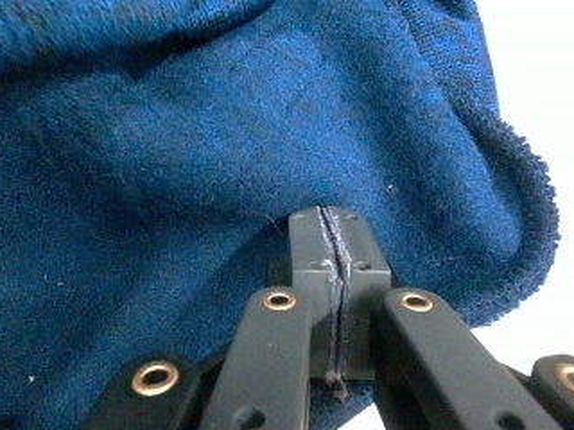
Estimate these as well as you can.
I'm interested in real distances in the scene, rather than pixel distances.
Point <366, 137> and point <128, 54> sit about 7.5 centimeters from each other.
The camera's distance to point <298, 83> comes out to 11.9 centimeters.
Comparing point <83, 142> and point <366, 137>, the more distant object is point <366, 137>.
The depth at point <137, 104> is 10.2 centimeters.
